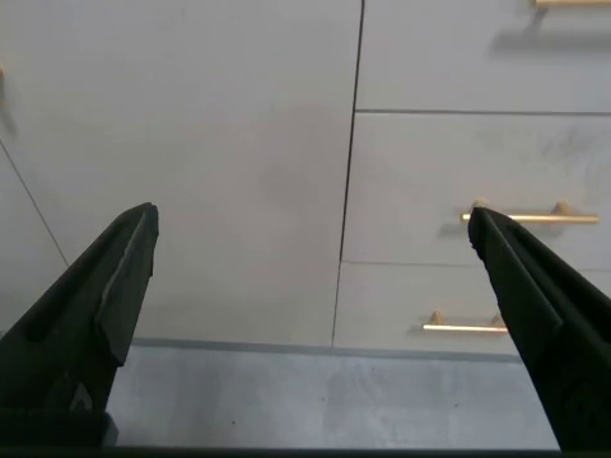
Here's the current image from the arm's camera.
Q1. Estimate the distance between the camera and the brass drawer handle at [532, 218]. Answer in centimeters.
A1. 46.9 centimeters

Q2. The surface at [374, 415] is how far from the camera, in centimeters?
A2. 74.1 centimeters

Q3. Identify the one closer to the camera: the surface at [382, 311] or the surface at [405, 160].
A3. the surface at [405, 160]

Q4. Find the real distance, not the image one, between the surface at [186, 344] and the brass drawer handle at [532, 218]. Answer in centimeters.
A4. 65.0 centimeters

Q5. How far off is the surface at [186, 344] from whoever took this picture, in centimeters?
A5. 82.5 centimeters

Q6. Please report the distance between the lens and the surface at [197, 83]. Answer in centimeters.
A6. 37.9 centimeters

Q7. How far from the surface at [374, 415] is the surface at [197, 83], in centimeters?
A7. 62.8 centimeters

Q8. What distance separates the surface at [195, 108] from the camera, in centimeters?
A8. 39.8 centimeters

